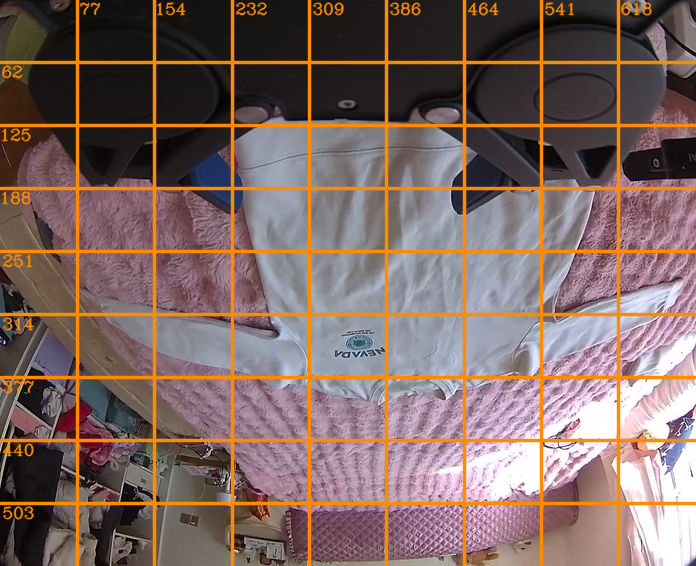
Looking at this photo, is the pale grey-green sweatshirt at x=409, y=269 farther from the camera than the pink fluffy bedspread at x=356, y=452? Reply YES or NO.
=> NO.
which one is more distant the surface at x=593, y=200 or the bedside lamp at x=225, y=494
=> The bedside lamp at x=225, y=494.
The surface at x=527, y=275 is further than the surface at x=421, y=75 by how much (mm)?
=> About 387 millimeters.
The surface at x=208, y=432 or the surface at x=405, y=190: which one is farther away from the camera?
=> The surface at x=208, y=432.
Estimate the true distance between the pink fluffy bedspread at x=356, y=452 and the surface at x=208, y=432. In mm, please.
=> About 544 millimeters.
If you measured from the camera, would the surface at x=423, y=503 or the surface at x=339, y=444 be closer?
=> The surface at x=339, y=444.
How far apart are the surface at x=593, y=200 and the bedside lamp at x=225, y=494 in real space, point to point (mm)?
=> About 1811 millimeters.
